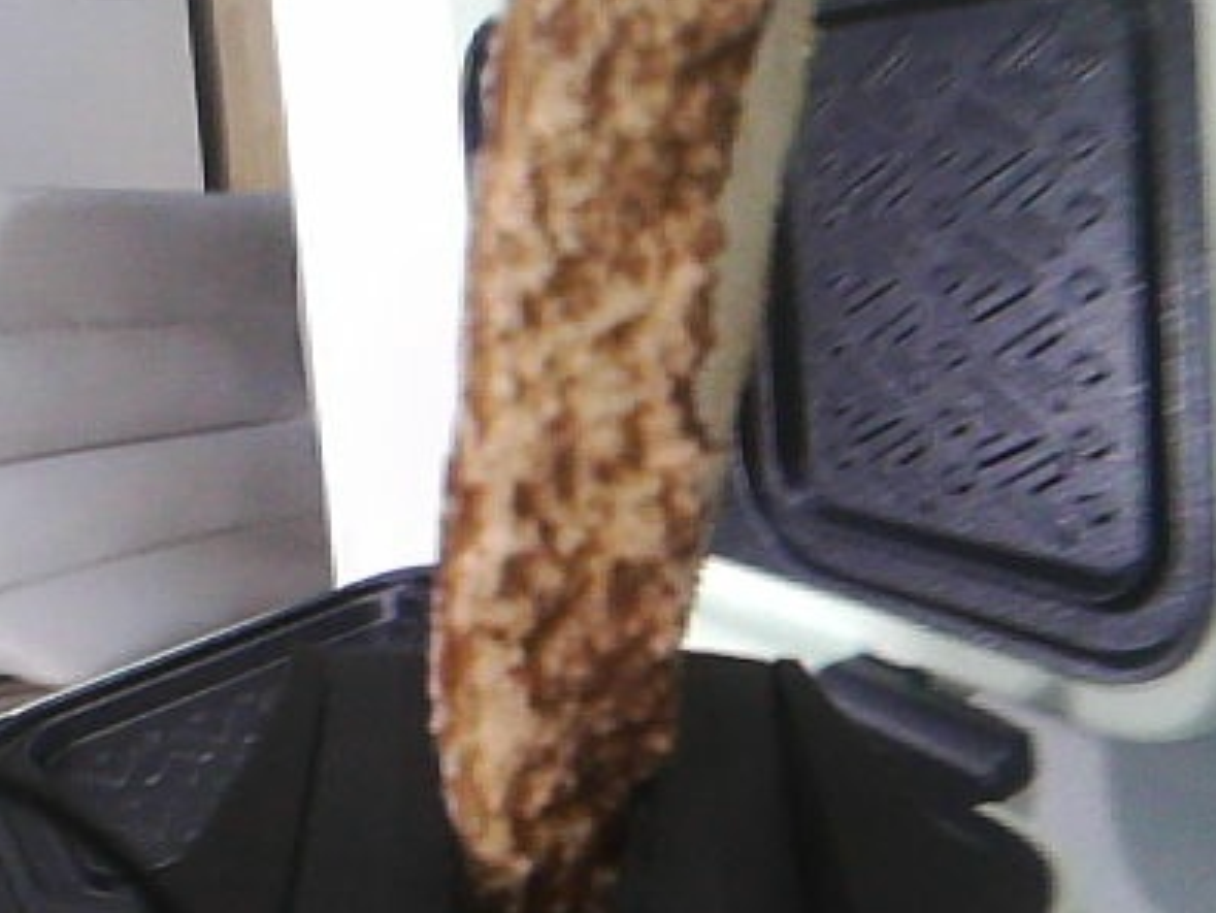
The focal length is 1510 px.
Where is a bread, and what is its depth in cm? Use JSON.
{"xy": [626, 184], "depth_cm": 8.2}
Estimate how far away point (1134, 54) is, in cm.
23.8
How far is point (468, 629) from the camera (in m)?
0.09
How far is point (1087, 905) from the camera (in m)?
0.35
